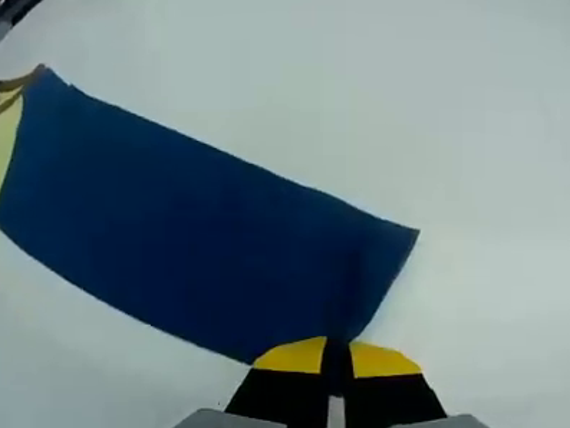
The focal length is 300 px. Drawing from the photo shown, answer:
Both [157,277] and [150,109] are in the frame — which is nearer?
[157,277]

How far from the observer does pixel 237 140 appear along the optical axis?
17.3 cm

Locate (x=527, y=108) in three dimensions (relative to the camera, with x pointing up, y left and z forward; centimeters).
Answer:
(8.4, -18.8, 17.1)

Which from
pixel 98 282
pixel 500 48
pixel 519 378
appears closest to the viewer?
pixel 519 378

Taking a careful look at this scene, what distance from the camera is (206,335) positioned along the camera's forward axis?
0.126 m

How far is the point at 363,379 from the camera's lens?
0.257 ft

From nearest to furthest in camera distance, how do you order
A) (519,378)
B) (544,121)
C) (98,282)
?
(519,378) < (98,282) < (544,121)

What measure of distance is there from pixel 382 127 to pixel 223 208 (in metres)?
0.103

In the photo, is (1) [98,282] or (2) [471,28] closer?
(1) [98,282]

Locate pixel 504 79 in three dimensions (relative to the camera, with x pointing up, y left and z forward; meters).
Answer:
(0.114, -0.181, 0.187)

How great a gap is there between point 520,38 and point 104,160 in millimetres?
418

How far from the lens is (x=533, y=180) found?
0.144m

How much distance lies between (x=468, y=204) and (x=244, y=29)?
22.9 centimetres

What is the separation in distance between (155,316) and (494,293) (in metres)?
0.165

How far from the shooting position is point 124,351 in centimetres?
12.5

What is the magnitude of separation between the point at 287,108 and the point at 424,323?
145 mm

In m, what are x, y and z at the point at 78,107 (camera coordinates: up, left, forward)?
(0.088, 0.183, 0.206)

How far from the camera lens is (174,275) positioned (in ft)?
0.454

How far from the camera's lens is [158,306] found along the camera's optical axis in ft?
0.434

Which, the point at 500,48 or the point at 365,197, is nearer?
the point at 365,197

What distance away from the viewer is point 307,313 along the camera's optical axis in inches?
4.91

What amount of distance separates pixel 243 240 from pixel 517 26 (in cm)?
39.4

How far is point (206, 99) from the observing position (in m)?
0.192
